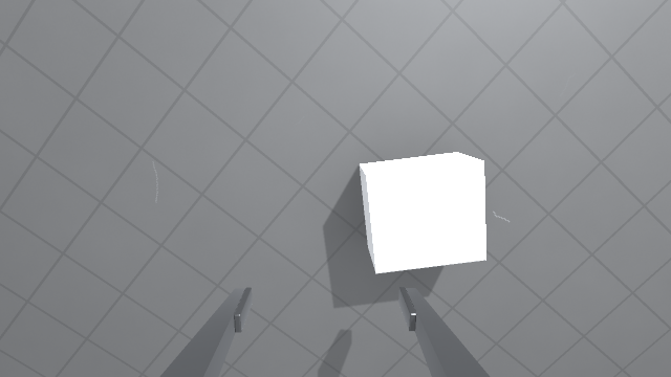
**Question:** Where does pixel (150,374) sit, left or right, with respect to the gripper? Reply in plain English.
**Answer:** Left for pixel (150,374).

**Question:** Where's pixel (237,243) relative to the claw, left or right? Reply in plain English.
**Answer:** I'm going with left.

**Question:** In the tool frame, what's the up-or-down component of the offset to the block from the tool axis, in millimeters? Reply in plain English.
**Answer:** I'd say 33 mm up.

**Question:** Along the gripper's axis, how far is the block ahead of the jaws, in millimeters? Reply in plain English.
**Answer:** Looks like 8 mm.

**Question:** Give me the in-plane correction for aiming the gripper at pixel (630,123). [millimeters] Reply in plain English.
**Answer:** You'd go 152 mm to the right and 69 mm up.

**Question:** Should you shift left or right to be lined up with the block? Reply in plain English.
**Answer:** Right, that's it.

